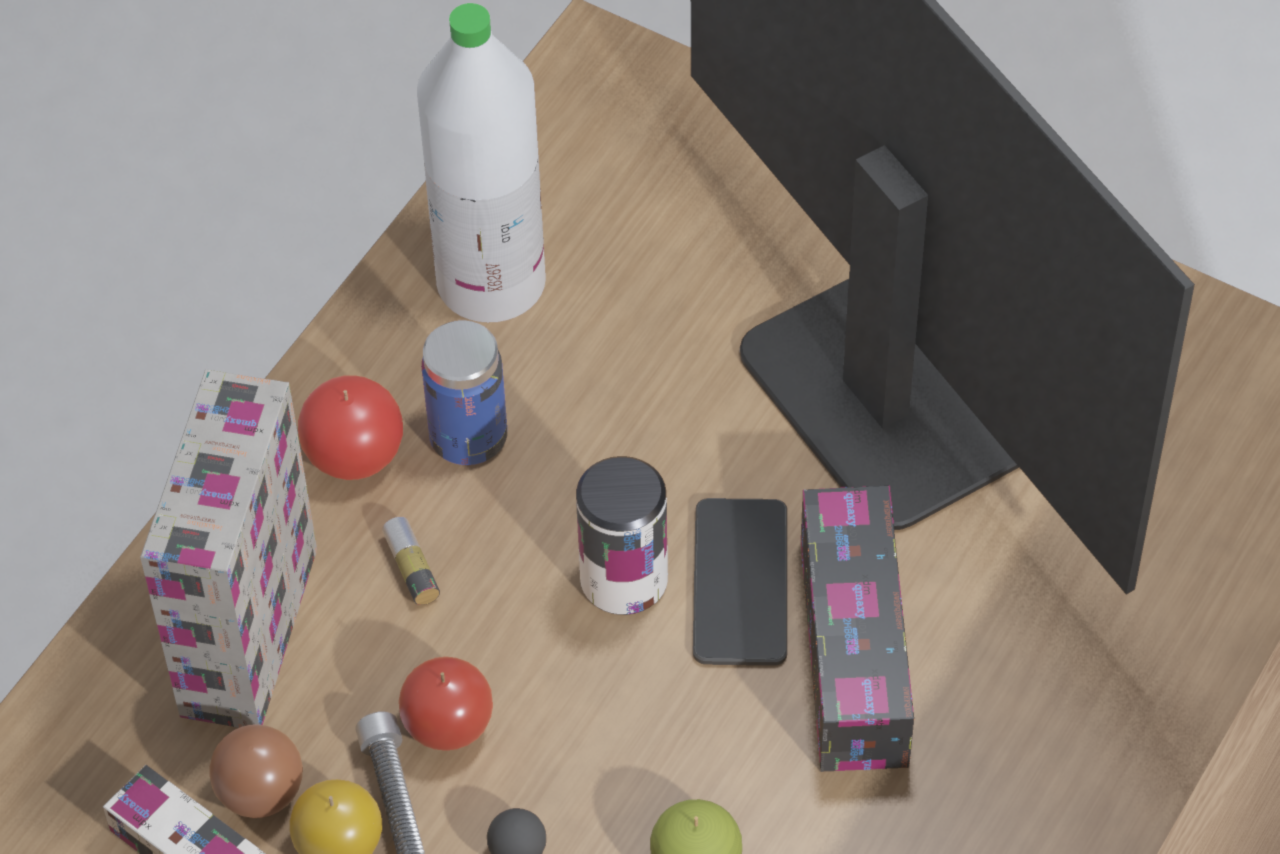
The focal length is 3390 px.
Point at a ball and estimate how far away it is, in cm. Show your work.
Location: (256, 771)
Edge pixels: (209, 771), (302, 771)
Apparent size = 302 - 209 = 93 px
Real size ≈ 6.6 cm
Depth = focal length · real size / apparent size = 3390 · 6.6 / 93 = 240.6 cm
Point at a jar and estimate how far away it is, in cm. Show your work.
Location: (464, 393)
Edge pixels: (425, 397), (503, 388)
Apparent size = √((503 - 425)² + (397 - 388)²) = 79 px
Real size ≈ 5.9 cm
Depth = focal length · real size / apparent size = 3390 · 5.9 / 79 = 253.2 cm
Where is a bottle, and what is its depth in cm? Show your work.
Location: (482, 172)
Edge pixels: (424, 166), (537, 158)
Apparent size = √((537 - 424)² + (166 - 158)²) = 113 px
Real size ≈ 8.6 cm
Depth = focal length · real size / apparent size = 3390 · 8.6 / 113 = 258.0 cm
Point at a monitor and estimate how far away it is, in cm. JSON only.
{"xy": [949, 270], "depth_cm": 244.6}
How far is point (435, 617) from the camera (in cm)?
254.7
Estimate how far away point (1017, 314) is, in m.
2.378
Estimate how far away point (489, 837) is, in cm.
240.5
